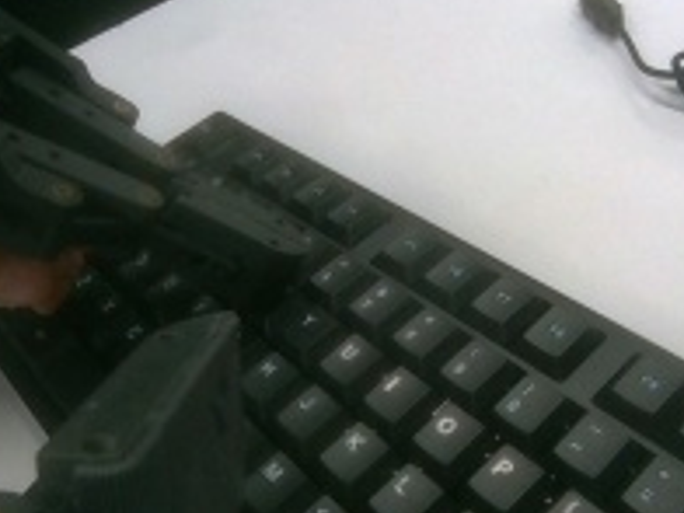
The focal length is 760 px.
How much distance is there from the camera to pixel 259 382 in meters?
0.210

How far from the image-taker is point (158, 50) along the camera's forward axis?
0.435m

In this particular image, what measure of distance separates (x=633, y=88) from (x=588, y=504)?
205 mm

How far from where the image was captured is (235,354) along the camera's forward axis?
9.6 cm

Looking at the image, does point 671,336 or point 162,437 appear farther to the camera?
point 671,336

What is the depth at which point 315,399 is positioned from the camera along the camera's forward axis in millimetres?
199

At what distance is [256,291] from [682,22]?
23.8cm

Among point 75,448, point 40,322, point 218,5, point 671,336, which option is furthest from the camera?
point 218,5

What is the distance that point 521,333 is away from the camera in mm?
201

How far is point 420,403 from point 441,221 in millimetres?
100

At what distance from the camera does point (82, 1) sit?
0.496 metres

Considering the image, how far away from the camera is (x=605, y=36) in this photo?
34.3 centimetres

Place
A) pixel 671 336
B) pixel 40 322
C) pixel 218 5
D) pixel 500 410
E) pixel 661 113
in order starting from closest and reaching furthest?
pixel 500 410 < pixel 671 336 < pixel 40 322 < pixel 661 113 < pixel 218 5

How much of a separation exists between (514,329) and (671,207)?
0.090 meters

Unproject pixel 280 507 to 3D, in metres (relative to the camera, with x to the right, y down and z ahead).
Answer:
(-0.014, 0.060, 0.180)

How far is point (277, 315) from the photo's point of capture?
0.227m

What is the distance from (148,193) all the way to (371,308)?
6.9 cm

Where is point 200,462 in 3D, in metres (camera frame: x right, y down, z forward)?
(-0.015, 0.023, 0.084)

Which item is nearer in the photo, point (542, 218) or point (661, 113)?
point (542, 218)

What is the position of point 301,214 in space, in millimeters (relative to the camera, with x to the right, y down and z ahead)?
(-13, -14, 264)

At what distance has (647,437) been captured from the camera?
0.169 meters

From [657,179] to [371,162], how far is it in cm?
11.1

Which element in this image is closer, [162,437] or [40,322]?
[162,437]
